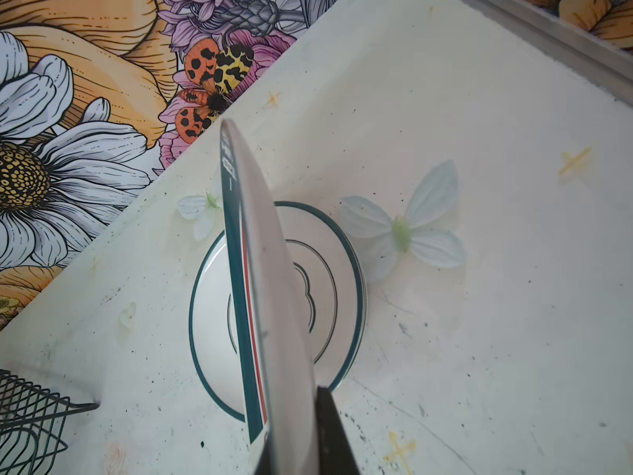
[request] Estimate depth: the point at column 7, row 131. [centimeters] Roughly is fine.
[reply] The depth is 30 centimeters.
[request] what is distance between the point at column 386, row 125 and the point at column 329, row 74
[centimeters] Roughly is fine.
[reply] My estimate is 11 centimeters.
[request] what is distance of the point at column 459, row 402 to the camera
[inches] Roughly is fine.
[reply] The camera is 7 inches from the point at column 459, row 402.
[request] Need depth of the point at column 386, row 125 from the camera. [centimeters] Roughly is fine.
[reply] Somewhere near 27 centimeters.
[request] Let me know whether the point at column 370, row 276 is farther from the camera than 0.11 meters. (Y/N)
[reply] Y
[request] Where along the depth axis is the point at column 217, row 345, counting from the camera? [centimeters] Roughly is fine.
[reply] I'd say 25 centimeters.
